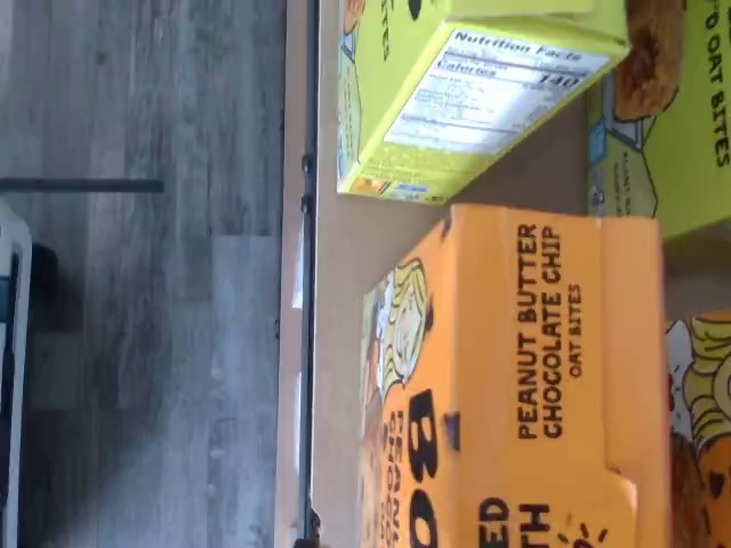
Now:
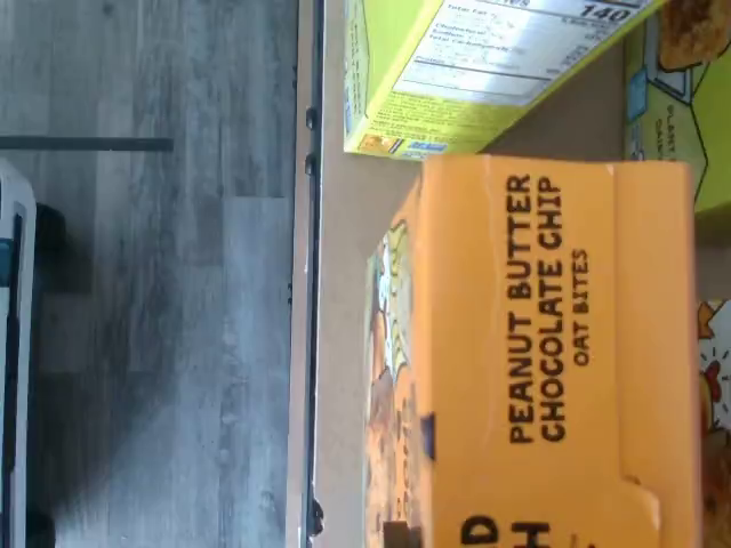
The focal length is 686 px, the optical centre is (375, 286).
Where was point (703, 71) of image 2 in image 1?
[651, 122]
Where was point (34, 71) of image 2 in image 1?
[29, 115]
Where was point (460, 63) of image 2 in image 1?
[440, 119]
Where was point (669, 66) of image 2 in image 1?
[624, 118]
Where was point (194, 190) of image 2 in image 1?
[184, 229]
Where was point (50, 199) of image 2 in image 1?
[43, 239]
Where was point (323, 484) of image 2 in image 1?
[320, 495]
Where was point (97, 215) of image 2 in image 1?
[88, 254]
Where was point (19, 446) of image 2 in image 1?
[13, 481]
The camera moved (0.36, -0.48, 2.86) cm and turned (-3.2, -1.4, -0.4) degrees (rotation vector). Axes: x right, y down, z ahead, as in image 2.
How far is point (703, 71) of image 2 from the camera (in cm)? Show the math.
Same point in image 1: (651, 122)
Lens distortion: small
With the camera's turn undone = (651, 122) rotated by (3.2, 1.4, 0.4) degrees = (676, 81)
Disparity in x = 676 - 703 = -27 px
Pixels from centre = 676 - 375 = 301 px
Depth = (focal length * move right - pixels from centre * move ahead) / disparity = (686 * 0.36 - 301 * 2.86) / (-27) = (246.96 - 860.86) / (-27) = -613.9 / (-27) = 22.7 cm
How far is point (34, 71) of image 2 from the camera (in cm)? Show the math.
Same point in image 1: (29, 115)
Lens distortion: small
With the camera's turn undone = (29, 115) rotated by (3.2, 1.4, 0.4) degrees = (46, 74)
Disparity in x = 46 - 34 = 12 px
Pixels from centre = 46 - 375 = -329 px
Depth = (focal length * move right - pixels from centre * move ahead) / disparity = (686 * 0.36 - (-329) * 2.86) / 12 = (246.96 - (-940.94)) / 12 = 1187.9 / 12 = 99.0 cm
